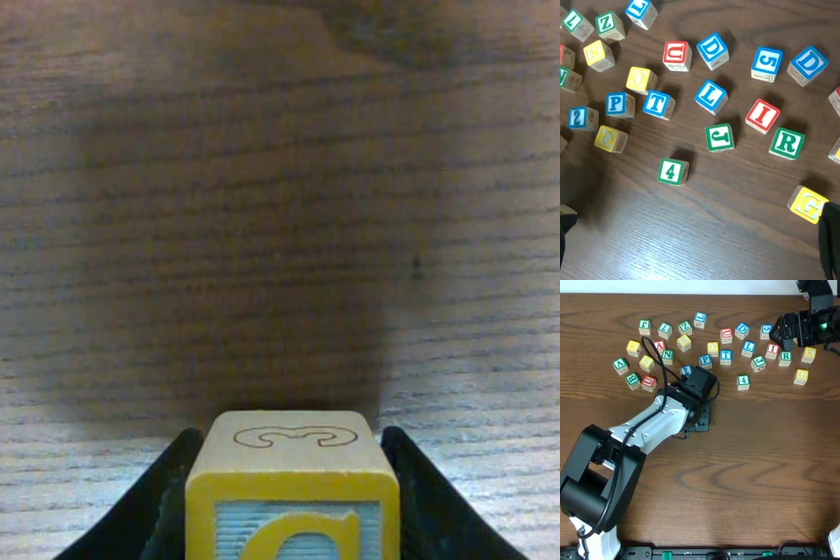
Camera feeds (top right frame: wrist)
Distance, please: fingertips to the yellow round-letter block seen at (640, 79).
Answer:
It measures 27.5 cm.
